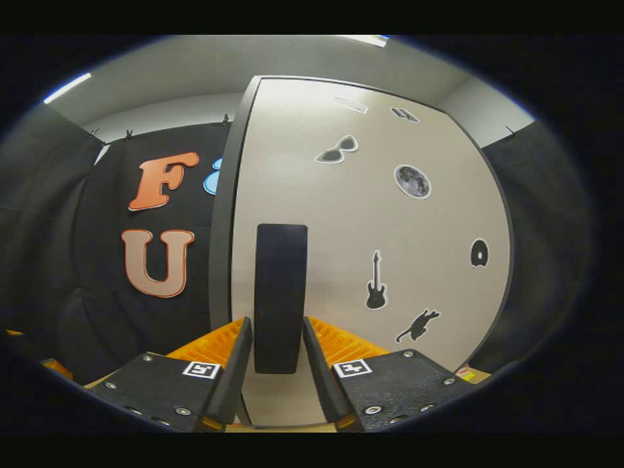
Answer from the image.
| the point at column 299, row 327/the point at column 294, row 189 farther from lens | The point at column 294, row 189. |
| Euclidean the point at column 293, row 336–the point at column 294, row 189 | 137 millimeters. |
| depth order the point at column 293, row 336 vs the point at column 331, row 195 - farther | The point at column 331, row 195. |
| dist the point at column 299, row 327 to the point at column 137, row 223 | 766 millimeters. |
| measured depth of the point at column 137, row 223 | 558 millimeters. |
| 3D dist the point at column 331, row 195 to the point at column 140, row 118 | 2235 millimeters. |
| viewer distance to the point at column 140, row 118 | 1163 millimeters. |
